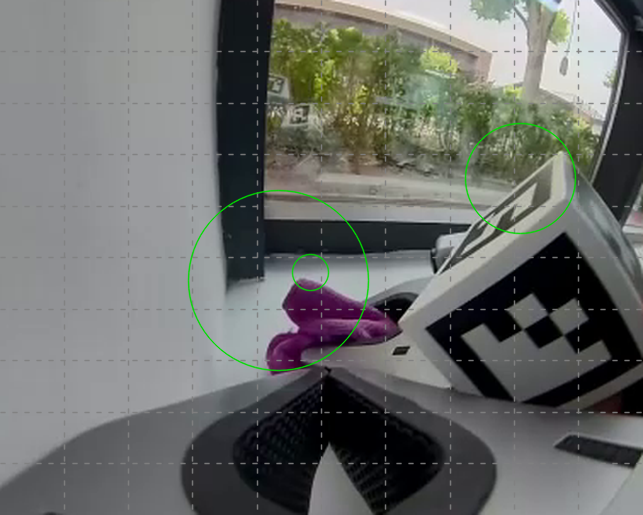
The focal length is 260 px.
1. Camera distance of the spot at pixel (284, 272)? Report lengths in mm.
around 310 mm
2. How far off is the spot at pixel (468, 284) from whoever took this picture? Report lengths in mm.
around 65 mm
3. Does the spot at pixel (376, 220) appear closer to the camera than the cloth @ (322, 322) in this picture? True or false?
false
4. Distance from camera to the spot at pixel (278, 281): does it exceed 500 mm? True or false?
false
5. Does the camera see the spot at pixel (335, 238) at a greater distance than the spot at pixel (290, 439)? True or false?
true
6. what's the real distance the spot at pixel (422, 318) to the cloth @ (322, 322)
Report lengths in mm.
around 108 mm
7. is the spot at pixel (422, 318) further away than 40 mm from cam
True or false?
true
